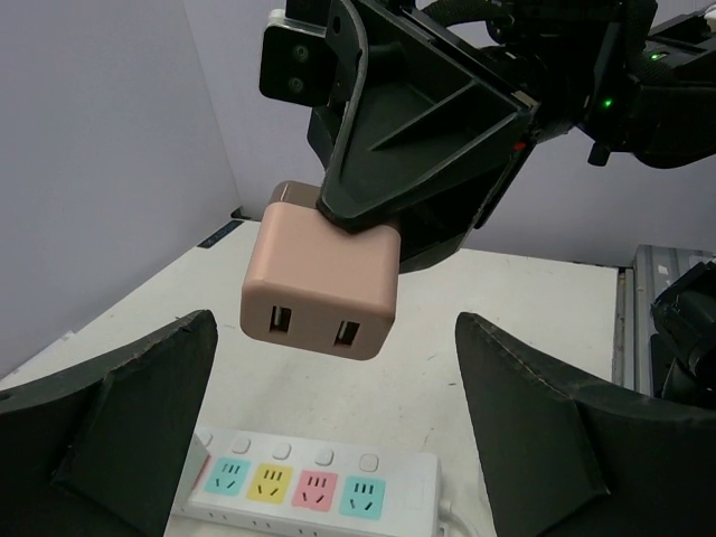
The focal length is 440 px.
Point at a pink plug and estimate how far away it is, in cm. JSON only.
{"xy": [319, 274], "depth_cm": 11.3}
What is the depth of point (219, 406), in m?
0.502
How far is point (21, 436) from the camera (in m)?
0.063
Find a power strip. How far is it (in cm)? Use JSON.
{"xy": [323, 487], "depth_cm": 37.4}
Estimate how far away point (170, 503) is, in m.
0.117
